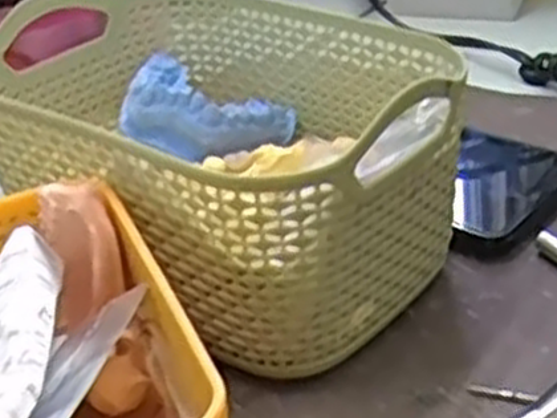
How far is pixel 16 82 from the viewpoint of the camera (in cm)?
39.3

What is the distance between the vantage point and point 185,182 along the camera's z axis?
0.300 m

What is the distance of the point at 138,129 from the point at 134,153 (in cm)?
8.4

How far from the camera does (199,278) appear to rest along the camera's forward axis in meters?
0.314

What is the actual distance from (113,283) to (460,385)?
4.48 inches

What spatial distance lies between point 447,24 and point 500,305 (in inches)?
10.66

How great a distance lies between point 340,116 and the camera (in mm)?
403

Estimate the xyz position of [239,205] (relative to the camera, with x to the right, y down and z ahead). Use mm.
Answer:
(-11, -1, 289)

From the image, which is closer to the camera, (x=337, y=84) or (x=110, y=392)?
(x=110, y=392)

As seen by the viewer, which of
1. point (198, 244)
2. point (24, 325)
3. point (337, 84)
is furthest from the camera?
point (337, 84)

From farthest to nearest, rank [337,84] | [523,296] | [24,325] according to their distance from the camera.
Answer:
[337,84], [523,296], [24,325]

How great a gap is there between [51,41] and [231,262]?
0.259 metres

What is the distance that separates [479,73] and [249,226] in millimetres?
277

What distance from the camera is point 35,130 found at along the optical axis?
342 millimetres

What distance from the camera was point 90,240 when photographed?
31.4 cm

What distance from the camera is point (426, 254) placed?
34.4 cm

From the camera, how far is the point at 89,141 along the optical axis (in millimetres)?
326

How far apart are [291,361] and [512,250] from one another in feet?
0.360

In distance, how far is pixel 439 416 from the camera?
313 millimetres

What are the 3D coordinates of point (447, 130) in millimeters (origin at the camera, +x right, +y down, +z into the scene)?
(55, -25, 325)

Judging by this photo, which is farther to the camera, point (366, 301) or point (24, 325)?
point (366, 301)

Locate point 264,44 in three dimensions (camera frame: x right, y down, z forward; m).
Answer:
(-0.005, -0.067, 0.413)

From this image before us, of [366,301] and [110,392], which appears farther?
[366,301]
